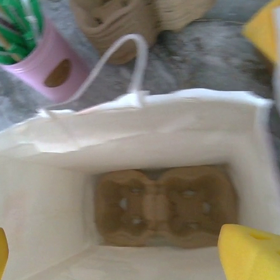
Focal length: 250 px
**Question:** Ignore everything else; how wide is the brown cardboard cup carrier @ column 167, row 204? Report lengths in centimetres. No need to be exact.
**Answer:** It's about 11 cm across.

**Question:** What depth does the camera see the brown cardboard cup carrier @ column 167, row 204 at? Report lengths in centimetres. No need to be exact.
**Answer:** It's roughly 35 cm from the lens.

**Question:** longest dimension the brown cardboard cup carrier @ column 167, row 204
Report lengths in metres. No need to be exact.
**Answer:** Maybe 0.20 m.

